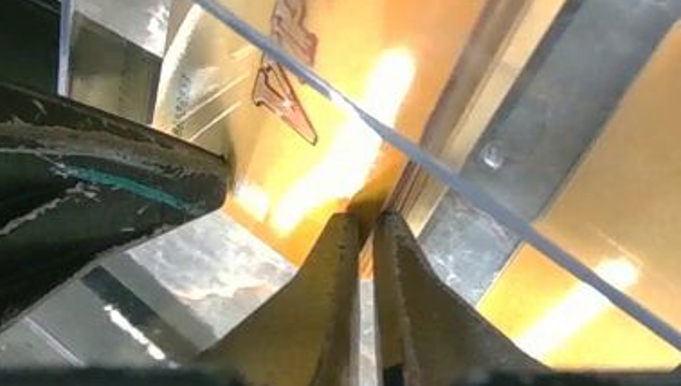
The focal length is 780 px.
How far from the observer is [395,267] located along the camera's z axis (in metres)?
0.111

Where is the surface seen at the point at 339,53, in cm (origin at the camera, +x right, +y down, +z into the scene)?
(0.0, -2.3, 12.5)

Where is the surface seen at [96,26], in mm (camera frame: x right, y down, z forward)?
(-44, -31, 142)

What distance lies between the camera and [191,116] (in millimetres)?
155

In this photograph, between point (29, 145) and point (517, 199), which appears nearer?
point (29, 145)

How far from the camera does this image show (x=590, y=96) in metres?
0.123

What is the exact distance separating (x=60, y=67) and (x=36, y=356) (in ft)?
0.699

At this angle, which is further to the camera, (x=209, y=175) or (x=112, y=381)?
(x=209, y=175)

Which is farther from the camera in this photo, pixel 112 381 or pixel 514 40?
pixel 514 40

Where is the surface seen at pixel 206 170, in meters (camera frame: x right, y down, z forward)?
(-0.026, -0.005, 0.151)

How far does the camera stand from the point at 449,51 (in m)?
0.117

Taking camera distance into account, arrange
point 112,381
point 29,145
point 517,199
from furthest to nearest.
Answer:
point 517,199 > point 29,145 > point 112,381

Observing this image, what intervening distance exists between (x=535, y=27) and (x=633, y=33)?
0.049ft

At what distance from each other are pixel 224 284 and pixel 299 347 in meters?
0.146

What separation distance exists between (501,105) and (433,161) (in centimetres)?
1.6

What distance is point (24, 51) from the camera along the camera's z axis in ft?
0.483

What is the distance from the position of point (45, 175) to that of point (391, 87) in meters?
0.058

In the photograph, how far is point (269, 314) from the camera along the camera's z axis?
96 mm

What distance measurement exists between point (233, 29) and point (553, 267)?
2.88 inches

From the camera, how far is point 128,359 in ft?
0.946

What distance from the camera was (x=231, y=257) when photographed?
21.6 cm

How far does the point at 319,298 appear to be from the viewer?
0.329 ft

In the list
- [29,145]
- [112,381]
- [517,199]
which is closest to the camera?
[112,381]
